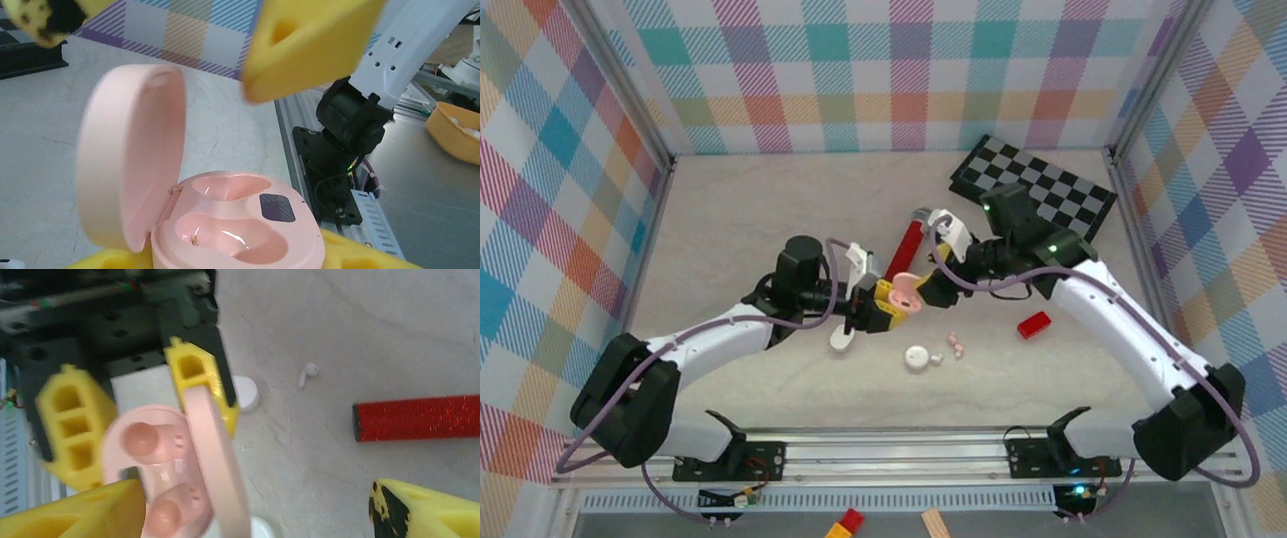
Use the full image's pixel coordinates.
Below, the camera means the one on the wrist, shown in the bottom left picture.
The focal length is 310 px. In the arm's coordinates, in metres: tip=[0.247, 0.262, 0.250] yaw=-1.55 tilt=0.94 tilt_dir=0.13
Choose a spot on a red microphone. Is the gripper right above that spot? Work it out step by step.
Red microphone: at (431, 418)
Spot straight below the gripper: (294, 525)
Gap right in the picture ≈ 0.133 m
Gap up in the picture ≈ 0.086 m
Picture right, in the arm's axes = (cos(yaw), sin(yaw)) = (cos(-1.55), sin(-1.55)) = (0.021, -1.000)
Picture up, in the arm's axes = (-sin(yaw), cos(yaw)) = (1.000, 0.021)
Move = gap right × picture right + gap up × picture up = 0.133 × (0.021, -1.000) + 0.086 × (1.000, 0.021) = (0.089, -0.131) m
New position = tip + move = (0.247, 0.262) + (0.089, -0.131) = (0.336, 0.131) m
Length of the move = √(0.089² + (-0.131)²) = 0.158 m
Lined up (within 0.02 m)? 0.158 ≥ 0.02, so no
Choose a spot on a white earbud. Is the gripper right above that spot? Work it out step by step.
White earbud: at (309, 373)
Spot straight below the gripper: (294, 525)
Gap right in the picture ≈ 0.028 m
Gap up in the picture ≈ 0.161 m
Picture right, in the arm's axes = (cos(yaw), sin(yaw)) = (cos(-1.55), sin(-1.55)) = (0.021, -1.000)
Picture up, in the arm's axes = (-sin(yaw), cos(yaw)) = (1.000, 0.021)
Move = gap right × picture right + gap up × picture up = 0.028 × (0.021, -1.000) + 0.161 × (1.000, 0.021) = (0.162, -0.025) m
New position = tip + move = (0.247, 0.262) + (0.162, -0.025) = (0.409, 0.237) m
Length of the move = √(0.162² + (-0.025)²) = 0.164 m
Lined up (within 0.02 m)? 0.164 ≥ 0.02, so no
